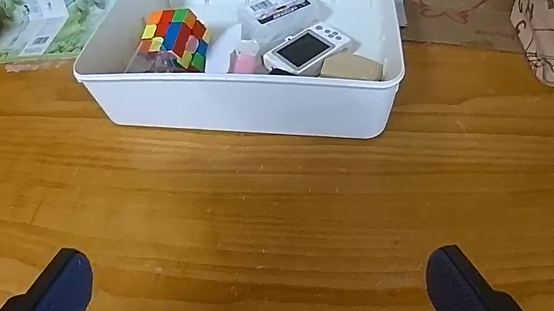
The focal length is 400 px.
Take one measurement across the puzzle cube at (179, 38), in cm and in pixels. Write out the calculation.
Actual size ≈ 7.3 cm
Edges: (141, 36), (206, 41)
Size in pixels = √((206 - 141)² + (41 - 36)²) = 65 px
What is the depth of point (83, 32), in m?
0.562
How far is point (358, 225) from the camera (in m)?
0.327
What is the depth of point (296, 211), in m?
0.344
